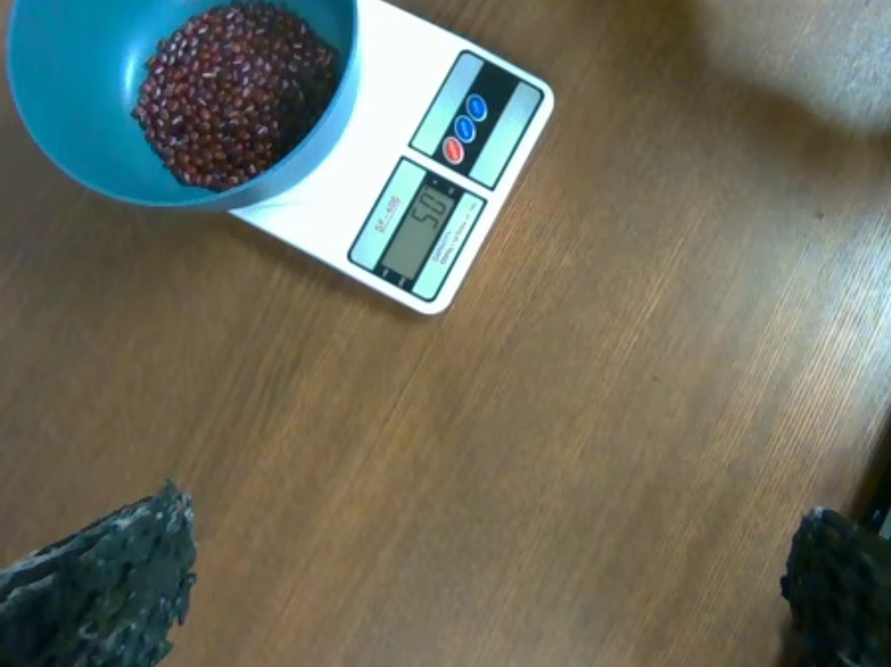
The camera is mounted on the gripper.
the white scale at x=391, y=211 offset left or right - Left: 2.4 in.
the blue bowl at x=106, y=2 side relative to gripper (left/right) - Left.
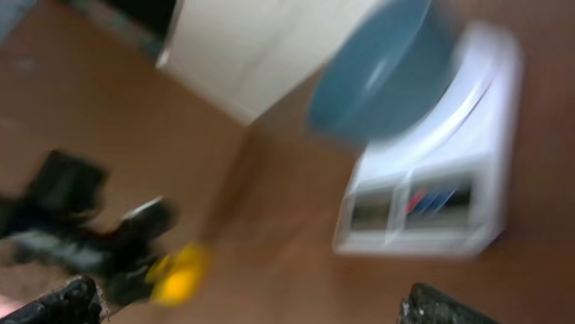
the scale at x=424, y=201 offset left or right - Right: 5.4 in.
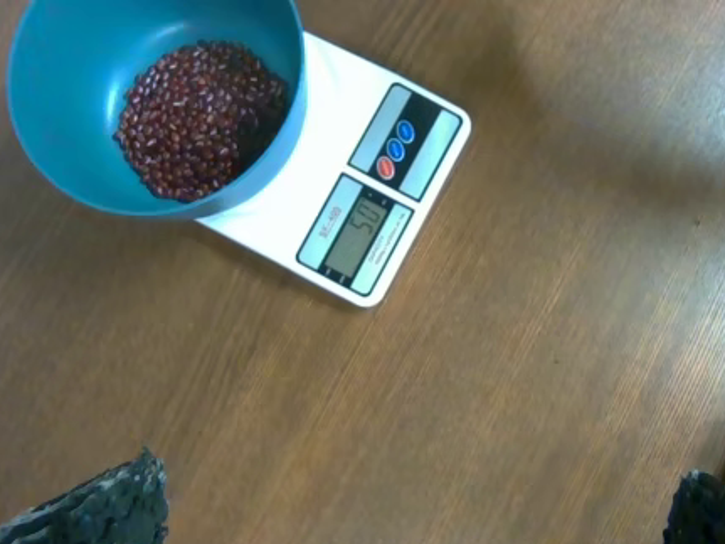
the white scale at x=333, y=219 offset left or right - Left: 2.4 in.
